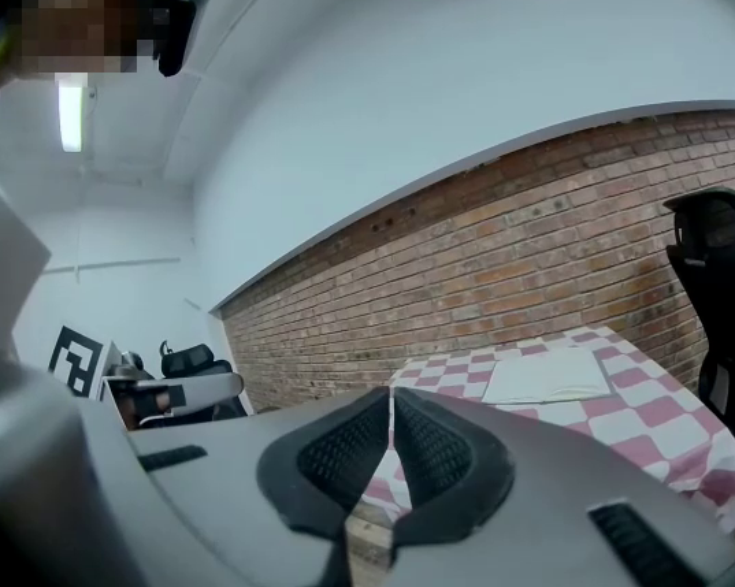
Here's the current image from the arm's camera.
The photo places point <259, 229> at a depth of 1.2 m.
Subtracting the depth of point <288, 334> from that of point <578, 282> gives -0.9 m.
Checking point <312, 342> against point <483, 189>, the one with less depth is point <483, 189>.
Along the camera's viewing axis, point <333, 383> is 1.2 m out.
